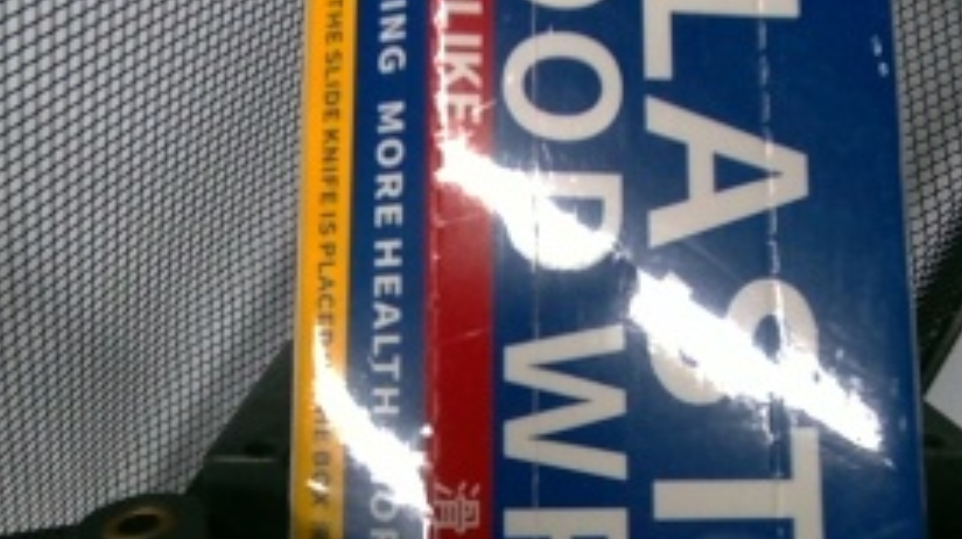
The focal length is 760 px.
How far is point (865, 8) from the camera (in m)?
0.059
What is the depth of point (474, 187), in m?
0.058
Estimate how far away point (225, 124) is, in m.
0.255
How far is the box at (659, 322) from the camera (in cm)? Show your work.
Real size ≈ 4.7 cm
Edge pixels: (299, 322), (911, 322)
Size in pixels = 911 − 299 = 612 px
Depth = focal length × real size / size in pixels = 760 × 4.7 / 612 = 5.8 cm
